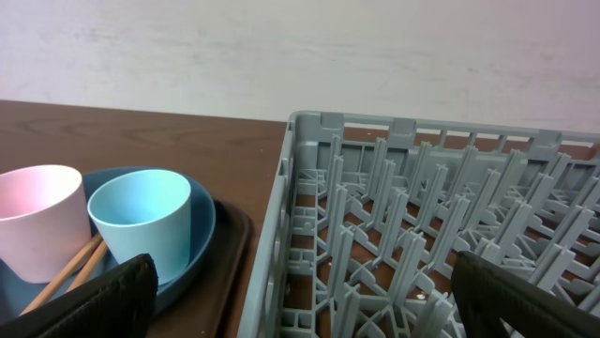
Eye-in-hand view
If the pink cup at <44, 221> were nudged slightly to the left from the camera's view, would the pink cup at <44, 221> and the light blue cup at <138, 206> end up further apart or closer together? Further apart
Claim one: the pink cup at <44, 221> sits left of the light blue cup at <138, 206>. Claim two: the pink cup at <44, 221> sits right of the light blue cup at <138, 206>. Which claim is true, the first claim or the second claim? The first claim
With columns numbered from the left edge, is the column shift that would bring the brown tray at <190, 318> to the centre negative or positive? Positive
